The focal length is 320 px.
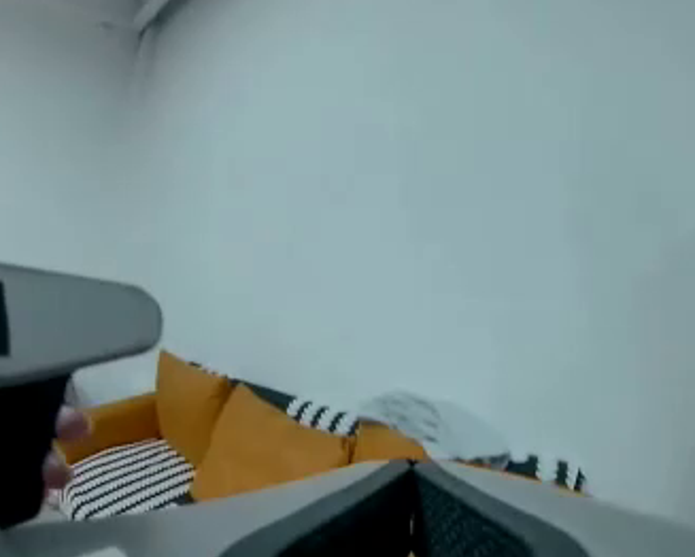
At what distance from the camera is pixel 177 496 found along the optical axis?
849 mm

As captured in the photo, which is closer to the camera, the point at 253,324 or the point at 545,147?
the point at 545,147

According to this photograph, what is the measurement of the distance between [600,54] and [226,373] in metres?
1.470

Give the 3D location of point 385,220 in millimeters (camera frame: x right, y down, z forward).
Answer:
(102, -163, 882)

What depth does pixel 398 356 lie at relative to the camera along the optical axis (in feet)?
2.754

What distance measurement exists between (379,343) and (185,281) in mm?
1002

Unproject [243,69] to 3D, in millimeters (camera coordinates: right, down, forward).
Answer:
(-465, -875, 1256)

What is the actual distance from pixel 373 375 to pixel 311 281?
0.364 m

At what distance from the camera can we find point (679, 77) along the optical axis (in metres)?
0.389

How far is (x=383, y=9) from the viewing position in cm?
86.1

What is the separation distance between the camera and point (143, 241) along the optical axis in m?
1.716

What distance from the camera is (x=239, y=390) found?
3.199 feet

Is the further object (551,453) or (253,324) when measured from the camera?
(253,324)

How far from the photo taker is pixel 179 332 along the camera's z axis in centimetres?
138.4

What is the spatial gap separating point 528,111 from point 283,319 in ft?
3.048

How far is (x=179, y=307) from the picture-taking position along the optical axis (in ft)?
4.659

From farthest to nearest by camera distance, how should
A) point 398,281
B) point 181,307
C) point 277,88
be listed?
point 181,307
point 277,88
point 398,281

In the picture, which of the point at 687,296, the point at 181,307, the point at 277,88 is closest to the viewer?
the point at 687,296

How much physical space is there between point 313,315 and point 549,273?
69.6 cm

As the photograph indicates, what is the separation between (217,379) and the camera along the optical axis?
1004 mm

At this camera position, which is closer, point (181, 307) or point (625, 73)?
point (625, 73)

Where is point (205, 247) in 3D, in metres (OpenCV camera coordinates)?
(-0.622, -0.137, 1.402)

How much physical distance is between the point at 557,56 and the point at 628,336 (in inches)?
26.25
